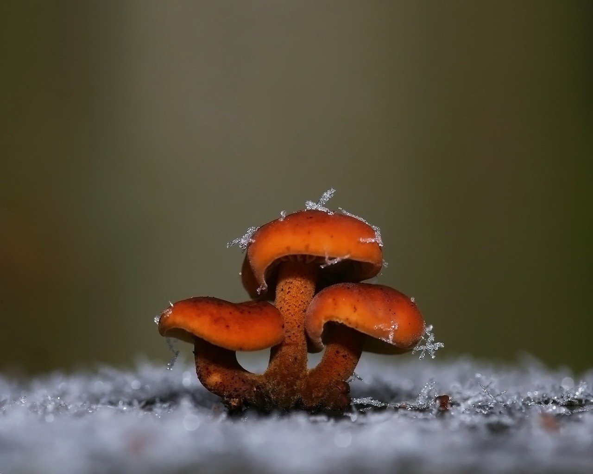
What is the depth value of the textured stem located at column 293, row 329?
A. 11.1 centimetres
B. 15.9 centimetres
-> A. 11.1 centimetres
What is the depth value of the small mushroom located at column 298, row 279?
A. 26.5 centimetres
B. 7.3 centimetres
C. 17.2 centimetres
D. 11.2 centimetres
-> D. 11.2 centimetres
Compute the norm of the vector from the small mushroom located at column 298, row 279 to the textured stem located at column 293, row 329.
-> 0.7 centimetres
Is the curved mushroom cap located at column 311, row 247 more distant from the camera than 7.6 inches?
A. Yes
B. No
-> B. No
